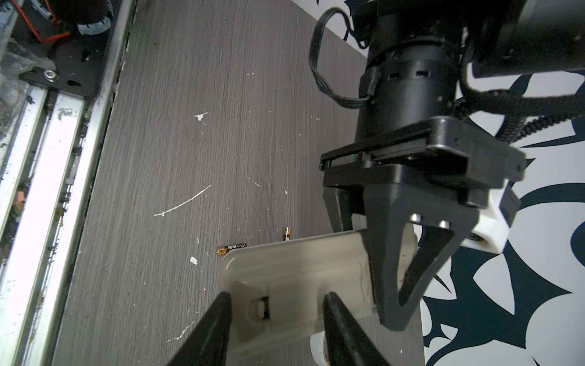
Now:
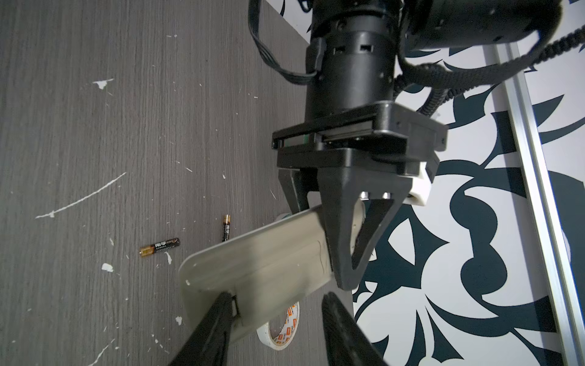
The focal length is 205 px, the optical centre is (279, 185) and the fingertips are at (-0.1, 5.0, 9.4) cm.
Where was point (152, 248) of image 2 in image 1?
[225, 249]
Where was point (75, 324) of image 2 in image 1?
[170, 301]
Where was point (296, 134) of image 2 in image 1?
[344, 154]
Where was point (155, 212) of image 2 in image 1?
[229, 219]
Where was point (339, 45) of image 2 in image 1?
[394, 72]
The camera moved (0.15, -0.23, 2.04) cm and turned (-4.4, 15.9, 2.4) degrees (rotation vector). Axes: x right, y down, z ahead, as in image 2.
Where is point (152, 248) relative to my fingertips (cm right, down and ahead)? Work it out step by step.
Match in image 1: (225, 249)
Lens distortion: small, but non-square pixels can throw off triangulation
Estimated depth ≈ 24.4 cm
Right of the camera ≈ -15.1 cm
Down from the camera ≈ 7.0 cm
Offset = (right, down, depth) - fingertips = (-15.1, 7.0, 24.4) - (-0.1, 5.0, 9.4) = (-15.0, 2.0, 15.0) cm
If I closed now, would that point be between the fingertips? no
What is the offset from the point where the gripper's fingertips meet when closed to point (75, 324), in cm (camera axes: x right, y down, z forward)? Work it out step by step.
Match in image 1: (170, 301)
Lens distortion: small
Corrected for the turn = (170, 301) rotated by (4.4, -15.9, -2.4) degrees = (96, 309)
Disparity in x = 96 - 75 = 21 px
Pixels from centre = 96 - 279 = -183 px
Depth = (focal length × move right - pixels from centre × move ahead) / disparity = (205 × 0.15 - (-183) × 2.04) / 21 = (30.75 - (-373.32)) / 21 = 404.07 / 21 = 19.2 cm
Right of the camera ≈ -19.1 cm
Down from the camera ≈ 12.2 cm
Offset = (right, down, depth) - fingertips = (-19.1, 12.2, 19.2) - (-0.1, 5.0, 9.4) = (-19.0, 7.2, 9.8) cm
If I closed now, would that point be between the fingertips? no
